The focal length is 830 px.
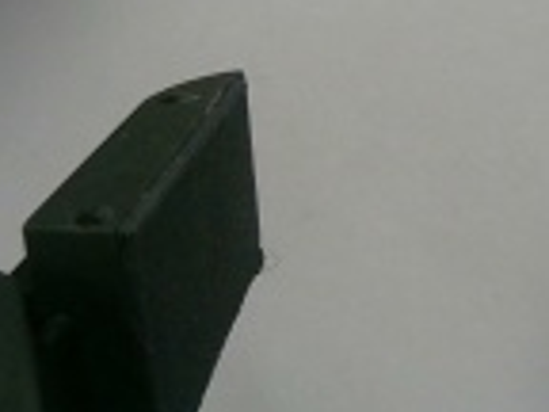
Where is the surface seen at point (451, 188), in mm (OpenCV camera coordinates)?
(43, -4, 198)

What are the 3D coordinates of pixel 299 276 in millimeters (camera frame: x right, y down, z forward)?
(7, 17, 205)

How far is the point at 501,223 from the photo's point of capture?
0.185 meters

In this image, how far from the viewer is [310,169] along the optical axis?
0.224 meters

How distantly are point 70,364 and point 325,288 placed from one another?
0.123 m

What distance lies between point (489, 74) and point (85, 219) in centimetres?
15.8

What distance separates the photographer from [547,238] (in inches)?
6.99

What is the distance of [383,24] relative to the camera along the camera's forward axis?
0.807 ft

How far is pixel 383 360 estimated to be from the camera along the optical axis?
18.0 centimetres

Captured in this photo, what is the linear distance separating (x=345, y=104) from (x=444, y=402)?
9.5 cm

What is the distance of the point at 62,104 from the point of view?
294 mm

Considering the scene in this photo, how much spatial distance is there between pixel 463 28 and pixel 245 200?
146mm

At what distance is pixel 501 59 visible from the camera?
0.215 meters

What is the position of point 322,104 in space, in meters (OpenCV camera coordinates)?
(0.014, -0.029, 0.237)

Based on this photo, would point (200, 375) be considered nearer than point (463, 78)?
Yes

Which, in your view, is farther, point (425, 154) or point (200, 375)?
point (425, 154)

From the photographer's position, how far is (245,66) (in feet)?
0.862

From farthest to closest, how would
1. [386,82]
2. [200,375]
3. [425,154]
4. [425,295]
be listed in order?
[386,82] → [425,154] → [425,295] → [200,375]

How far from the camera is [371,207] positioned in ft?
0.678

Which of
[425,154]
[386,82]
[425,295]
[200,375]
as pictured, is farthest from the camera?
[386,82]

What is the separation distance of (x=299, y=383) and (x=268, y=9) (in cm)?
13.6

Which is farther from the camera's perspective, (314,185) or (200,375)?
(314,185)

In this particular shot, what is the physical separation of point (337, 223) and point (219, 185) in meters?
0.116
